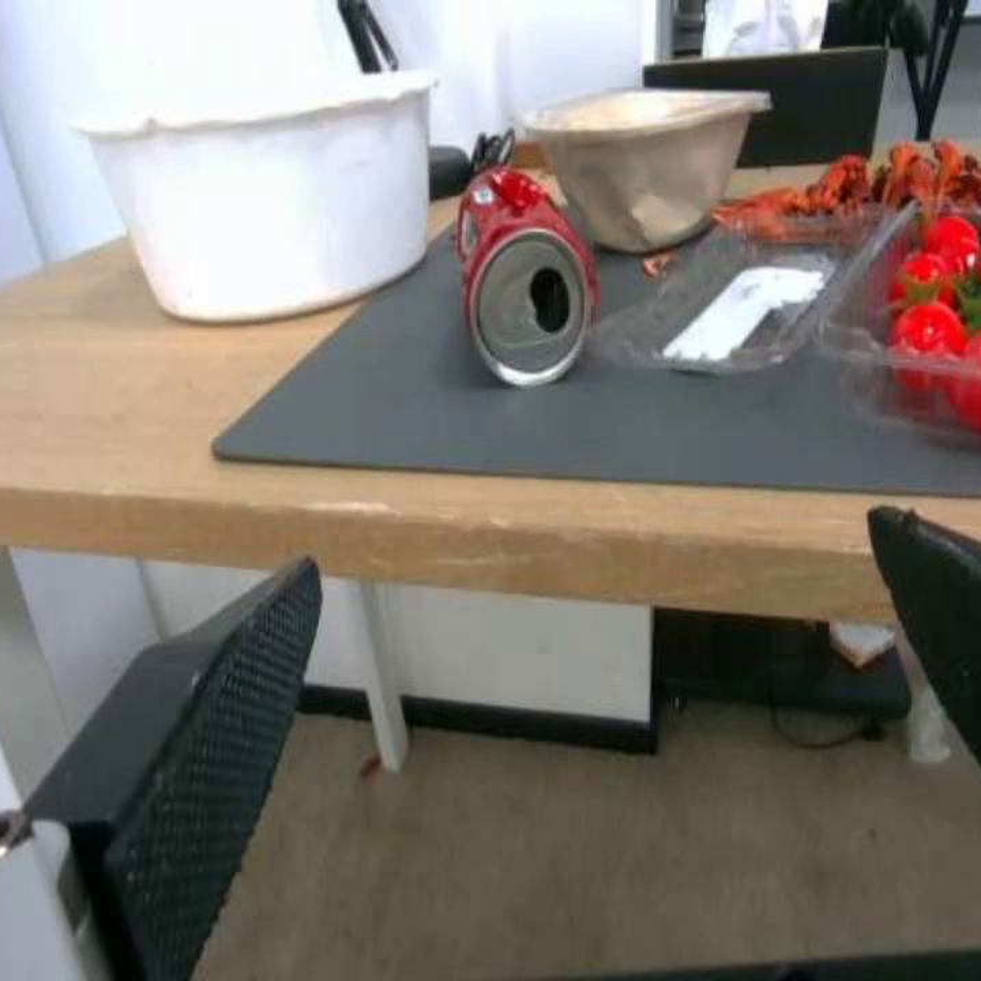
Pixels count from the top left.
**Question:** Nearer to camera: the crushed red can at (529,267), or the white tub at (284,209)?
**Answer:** The crushed red can.

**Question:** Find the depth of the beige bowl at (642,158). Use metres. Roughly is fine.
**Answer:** 0.40 m.

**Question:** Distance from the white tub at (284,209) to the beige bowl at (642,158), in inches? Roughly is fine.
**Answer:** 8 in.

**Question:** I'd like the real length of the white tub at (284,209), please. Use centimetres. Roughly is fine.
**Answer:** 18 cm.

